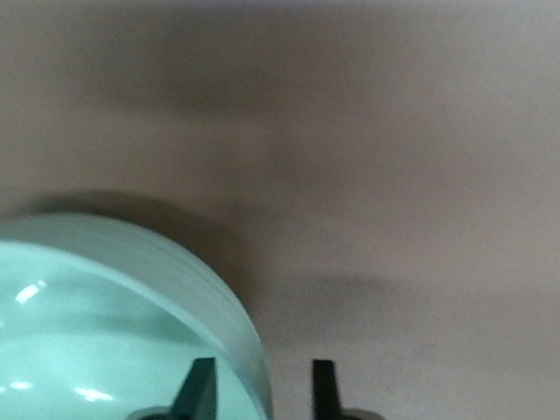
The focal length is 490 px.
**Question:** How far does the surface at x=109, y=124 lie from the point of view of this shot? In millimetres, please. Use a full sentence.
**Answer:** From the lens, the surface at x=109, y=124 is about 166 mm away.

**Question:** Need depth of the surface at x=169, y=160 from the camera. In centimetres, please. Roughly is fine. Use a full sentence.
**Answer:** The surface at x=169, y=160 appears at a camera distance of 17 cm.

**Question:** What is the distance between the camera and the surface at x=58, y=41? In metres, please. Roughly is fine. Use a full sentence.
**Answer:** The distance from the camera to the surface at x=58, y=41 is 0.16 m.

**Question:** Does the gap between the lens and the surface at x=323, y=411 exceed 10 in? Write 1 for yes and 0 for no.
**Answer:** 0

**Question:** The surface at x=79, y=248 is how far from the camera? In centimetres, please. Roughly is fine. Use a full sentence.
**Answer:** The estimated depth of the surface at x=79, y=248 from the camera is 13 cm.

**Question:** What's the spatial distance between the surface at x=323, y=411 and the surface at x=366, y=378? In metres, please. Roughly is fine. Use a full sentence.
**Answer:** The distance of the surface at x=323, y=411 from the surface at x=366, y=378 is about 0.08 m.

